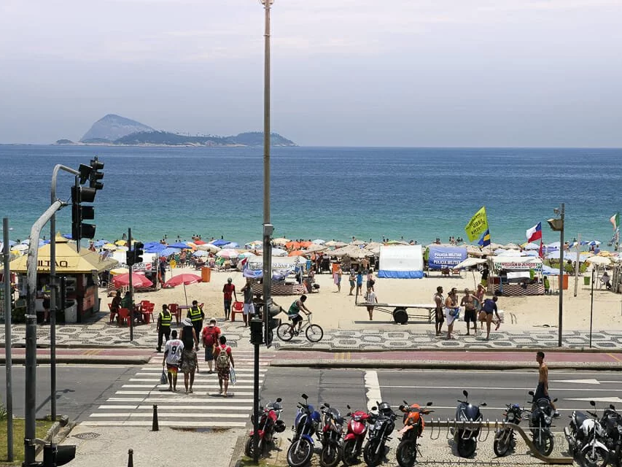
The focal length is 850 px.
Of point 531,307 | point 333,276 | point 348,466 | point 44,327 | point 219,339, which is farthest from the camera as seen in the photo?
point 333,276

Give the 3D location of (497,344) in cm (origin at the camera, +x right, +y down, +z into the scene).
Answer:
(595, 355, 2713)

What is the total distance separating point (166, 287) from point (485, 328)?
1766 centimetres

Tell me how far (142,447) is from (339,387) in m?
6.47

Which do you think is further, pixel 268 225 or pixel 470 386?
pixel 470 386

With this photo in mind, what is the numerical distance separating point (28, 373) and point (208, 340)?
9157mm

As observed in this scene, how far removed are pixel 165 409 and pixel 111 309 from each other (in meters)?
12.9

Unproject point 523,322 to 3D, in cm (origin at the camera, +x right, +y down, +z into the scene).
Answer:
(815, 339, 3254)

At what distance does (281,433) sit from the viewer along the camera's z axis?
1730cm

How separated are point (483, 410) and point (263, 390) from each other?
5.43 meters

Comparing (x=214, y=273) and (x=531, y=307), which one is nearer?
(x=531, y=307)

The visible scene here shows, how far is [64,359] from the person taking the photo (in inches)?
956

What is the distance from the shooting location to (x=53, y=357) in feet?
60.3

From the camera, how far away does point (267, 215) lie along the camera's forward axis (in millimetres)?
19043

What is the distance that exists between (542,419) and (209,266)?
40.1 meters

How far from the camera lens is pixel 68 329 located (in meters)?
29.4

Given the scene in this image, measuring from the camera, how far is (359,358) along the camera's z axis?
24.8 metres

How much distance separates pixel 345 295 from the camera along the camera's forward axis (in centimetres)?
4064

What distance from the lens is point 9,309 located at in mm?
15669

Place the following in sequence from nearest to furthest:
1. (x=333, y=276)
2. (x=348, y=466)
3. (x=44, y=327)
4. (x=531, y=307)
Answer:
(x=348, y=466) < (x=44, y=327) < (x=531, y=307) < (x=333, y=276)

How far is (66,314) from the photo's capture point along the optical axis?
30627 millimetres

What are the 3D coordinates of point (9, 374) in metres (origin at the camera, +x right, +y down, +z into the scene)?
(-5.39, 2.53, 15.32)

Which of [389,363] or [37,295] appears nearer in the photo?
[389,363]
